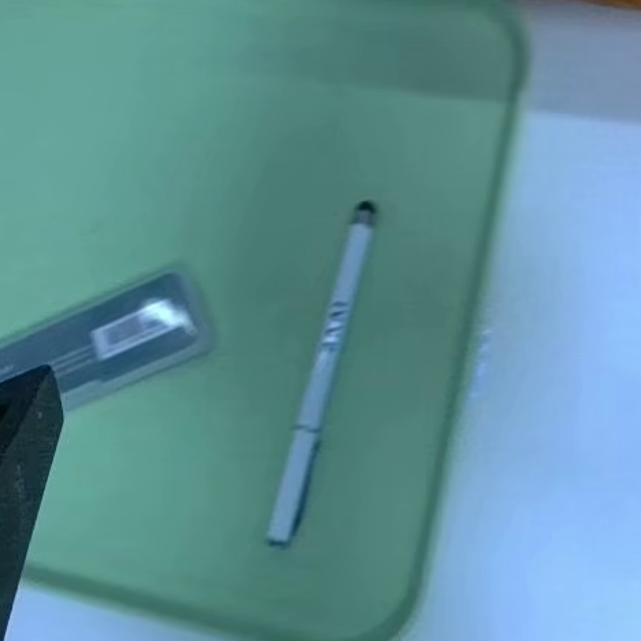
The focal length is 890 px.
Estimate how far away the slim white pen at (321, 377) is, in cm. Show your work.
Physical size ≈ 13.9 cm
Endpoints: (278, 546), (368, 201)
Size in the image = √((368 − 278)² + (546 − 201)²) = 357 px
Depth = focal length × physical size / size in the image = 890 × 13.9 / 357 = 34.7 cm
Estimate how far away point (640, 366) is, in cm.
33.0
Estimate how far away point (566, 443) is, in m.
0.333
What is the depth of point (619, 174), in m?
0.337
